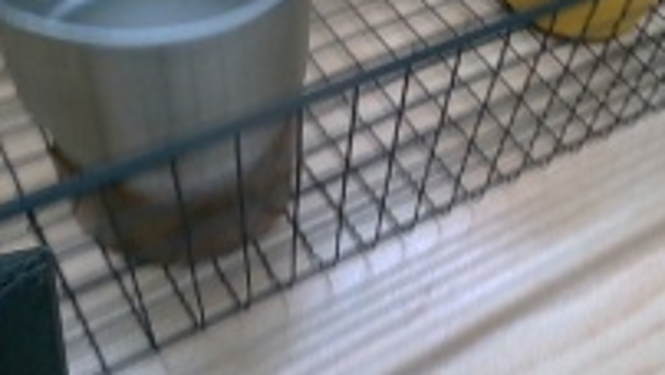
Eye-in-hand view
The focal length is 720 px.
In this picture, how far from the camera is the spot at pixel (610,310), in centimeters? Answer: ~20.1 centimeters
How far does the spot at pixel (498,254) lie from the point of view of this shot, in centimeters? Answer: ~21.0 centimeters
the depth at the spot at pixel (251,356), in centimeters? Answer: ~18.6 centimeters
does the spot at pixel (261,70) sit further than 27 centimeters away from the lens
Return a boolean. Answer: False
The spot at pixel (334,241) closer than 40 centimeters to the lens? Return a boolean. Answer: True
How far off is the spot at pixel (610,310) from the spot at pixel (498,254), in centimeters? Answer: ~3.5 centimeters
